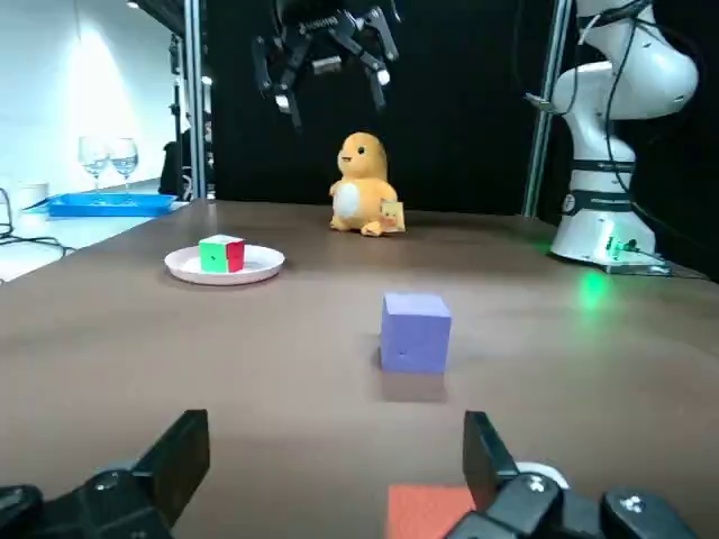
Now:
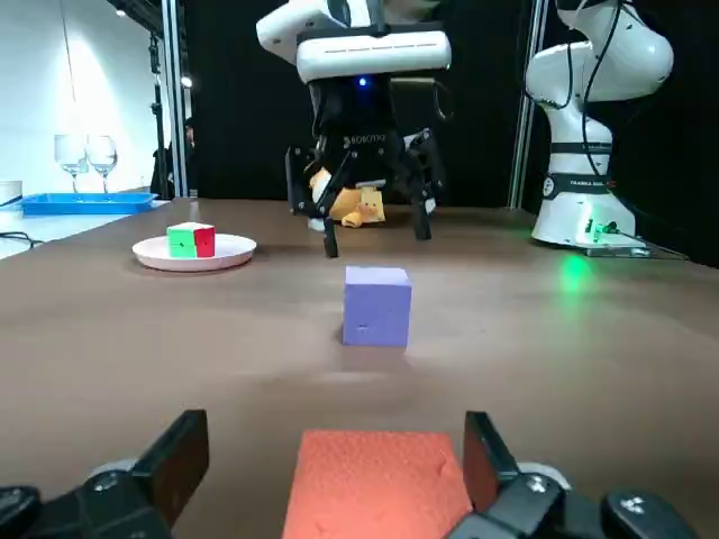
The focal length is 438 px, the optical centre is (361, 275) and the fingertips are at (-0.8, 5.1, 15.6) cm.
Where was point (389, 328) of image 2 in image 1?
[427, 356]
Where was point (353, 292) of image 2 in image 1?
[393, 321]
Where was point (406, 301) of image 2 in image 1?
[445, 331]
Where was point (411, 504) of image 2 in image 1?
out of view
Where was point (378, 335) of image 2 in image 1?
[416, 362]
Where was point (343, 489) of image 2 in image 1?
out of view
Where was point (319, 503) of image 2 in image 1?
out of view
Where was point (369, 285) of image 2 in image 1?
[409, 315]
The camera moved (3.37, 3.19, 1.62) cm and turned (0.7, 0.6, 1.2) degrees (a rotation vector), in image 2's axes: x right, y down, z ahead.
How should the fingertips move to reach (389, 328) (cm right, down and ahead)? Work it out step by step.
Match in image 1: (427, 356)
Lens distortion: small
Without the rotation = (427, 356) rotated by (-0.7, -0.6, -1.2) degrees = (424, 360)
Parallax in x = 424 − 389 = 35 px
Pixels from centre = 424 − 361 = 63 px
Depth = (focal length × move right − pixels from centre × move ahead) / parallax = (438 × 3.37 − 63 × 1.62) / 35 = (1476.06 − 102.06) / 35 = 1374 / 35 = 39.3 cm
Right of the camera = (x − centre x) × depth / focal length = (389 − 361) × 39.3 / 438 = 2.5 cm
Down from the camera = (y − centre y) × depth / focal length = (328 − 275) × 39.3 / 438 = 4.8 cm
From the fingertips = (right, down, depth) − fingertips = (2.5, 4.8, 39.3) − (-0.8, 5.1, 15.6) = (3.3, -0.3, 23.7) cm
Between the fingers? no
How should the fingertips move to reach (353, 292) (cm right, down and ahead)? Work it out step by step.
Match in image 1: (393, 321)
Lens distortion: small
Without the rotation = (393, 321) rotated by (-0.7, -0.6, -1.2) degrees = (389, 326)
Parallax in x = 389 − 353 = 36 px
Pixels from centre = 389 − 361 = 28 px
Depth = (focal length × move right − pixels from centre × move ahead) / parallax = (438 × 3.37 − 28 × 1.62) / 36 = (1476.06 − 45.36) / 36 = 1430.7 / 36 = 39.7 cm
Right of the camera = (x − centre x) × depth / focal length = (353 − 361) × 39.7 / 438 = -0.7 cm
Down from the camera = (y − centre y) × depth / focal length = (292 − 275) × 39.7 / 438 = 1.5 cm
From the fingertips = (right, down, depth) − fingertips = (-0.7, 1.5, 39.7) − (-0.8, 5.1, 15.6) = (0.1, -3.6, 24.1) cm
Between the fingers? no
